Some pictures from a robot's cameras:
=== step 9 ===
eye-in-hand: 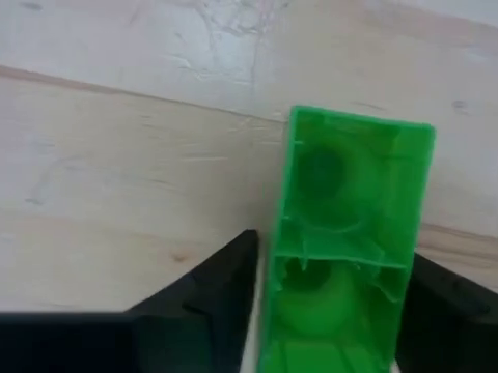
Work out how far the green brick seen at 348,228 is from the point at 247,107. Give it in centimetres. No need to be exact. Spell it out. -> five centimetres
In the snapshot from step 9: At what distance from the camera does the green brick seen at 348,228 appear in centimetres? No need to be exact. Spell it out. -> nine centimetres
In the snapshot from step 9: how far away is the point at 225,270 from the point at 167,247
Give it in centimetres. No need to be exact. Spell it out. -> four centimetres
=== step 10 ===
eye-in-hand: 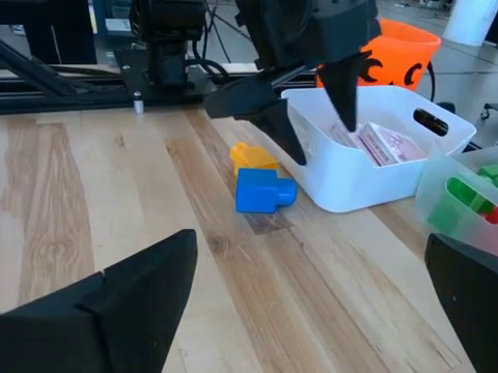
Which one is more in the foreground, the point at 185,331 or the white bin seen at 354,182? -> the point at 185,331
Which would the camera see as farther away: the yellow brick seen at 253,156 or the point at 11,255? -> the yellow brick seen at 253,156
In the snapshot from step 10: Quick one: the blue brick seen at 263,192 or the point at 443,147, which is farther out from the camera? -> the point at 443,147
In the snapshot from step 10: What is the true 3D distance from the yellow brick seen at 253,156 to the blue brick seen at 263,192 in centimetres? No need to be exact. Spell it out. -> six centimetres
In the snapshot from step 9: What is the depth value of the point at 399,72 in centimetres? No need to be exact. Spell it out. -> ten centimetres
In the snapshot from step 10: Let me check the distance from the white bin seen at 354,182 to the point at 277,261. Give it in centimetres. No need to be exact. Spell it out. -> eleven centimetres
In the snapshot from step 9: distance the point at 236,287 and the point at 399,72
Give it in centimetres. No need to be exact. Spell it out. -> eight centimetres
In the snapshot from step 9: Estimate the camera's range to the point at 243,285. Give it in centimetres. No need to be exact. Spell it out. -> eight centimetres
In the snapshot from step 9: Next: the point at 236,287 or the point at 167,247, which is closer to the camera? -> the point at 236,287
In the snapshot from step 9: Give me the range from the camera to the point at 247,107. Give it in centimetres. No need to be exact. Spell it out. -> ten centimetres
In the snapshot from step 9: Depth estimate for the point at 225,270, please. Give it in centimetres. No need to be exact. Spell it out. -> eight centimetres
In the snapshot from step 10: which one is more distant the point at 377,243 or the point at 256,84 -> the point at 377,243
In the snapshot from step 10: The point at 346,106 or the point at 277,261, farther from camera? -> the point at 346,106
